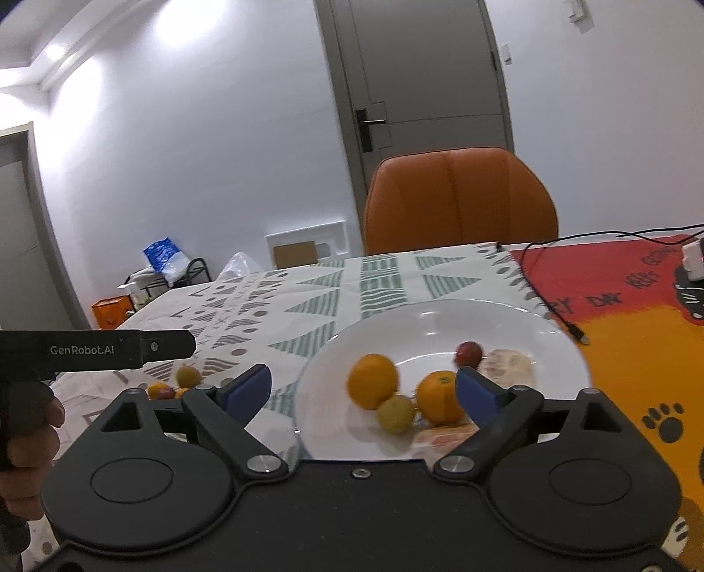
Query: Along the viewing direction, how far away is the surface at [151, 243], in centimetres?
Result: 188.6
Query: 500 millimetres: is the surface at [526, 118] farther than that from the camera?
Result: yes
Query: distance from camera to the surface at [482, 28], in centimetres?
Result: 123.1
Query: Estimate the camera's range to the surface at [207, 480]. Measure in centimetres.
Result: 4.7
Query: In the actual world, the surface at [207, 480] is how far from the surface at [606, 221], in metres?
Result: 1.163
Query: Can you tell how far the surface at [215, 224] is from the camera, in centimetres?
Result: 180.9
